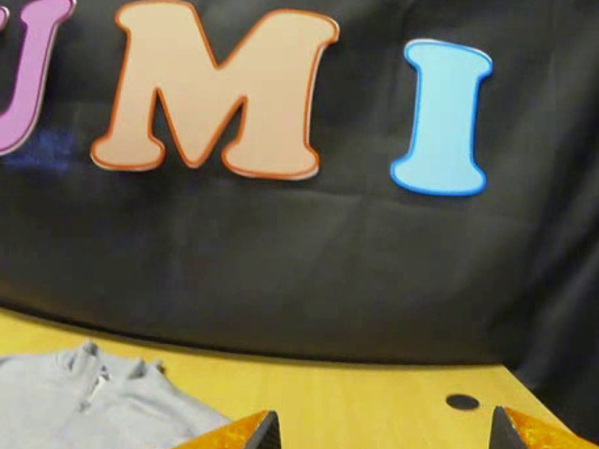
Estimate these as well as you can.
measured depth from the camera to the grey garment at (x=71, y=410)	41.0 cm
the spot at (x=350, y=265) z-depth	68.6 cm
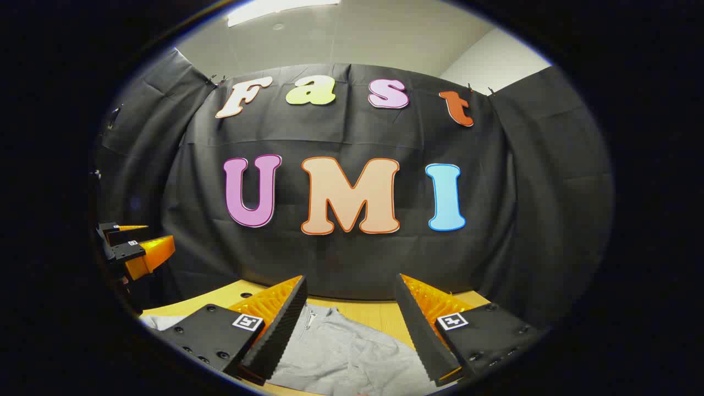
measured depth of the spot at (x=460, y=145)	70.3 cm
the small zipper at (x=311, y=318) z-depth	44.7 cm
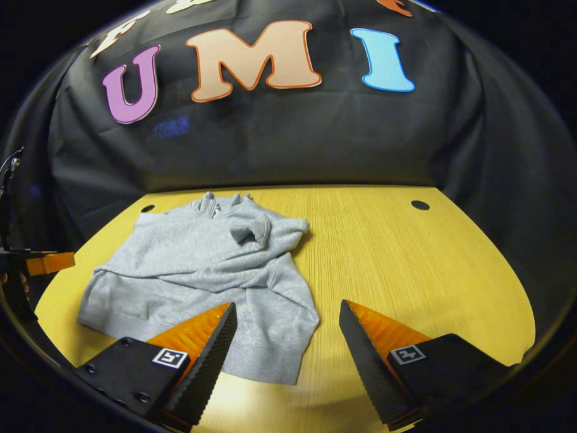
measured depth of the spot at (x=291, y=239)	32.8 cm
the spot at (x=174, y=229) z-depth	37.7 cm
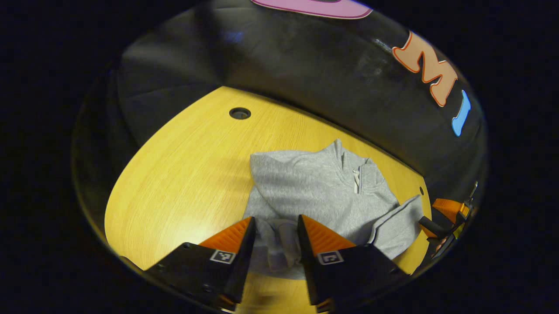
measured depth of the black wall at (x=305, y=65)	23.1 cm
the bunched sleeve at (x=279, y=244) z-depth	13.5 cm
